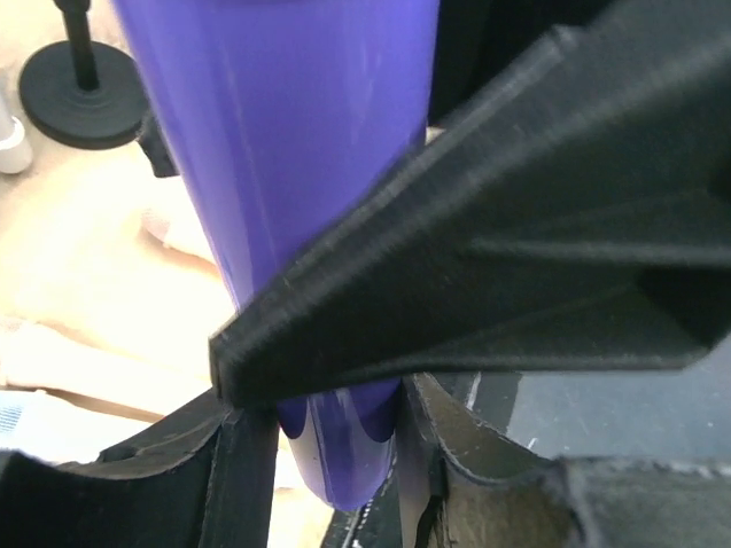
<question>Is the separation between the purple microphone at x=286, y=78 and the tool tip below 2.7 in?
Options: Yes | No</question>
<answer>No</answer>
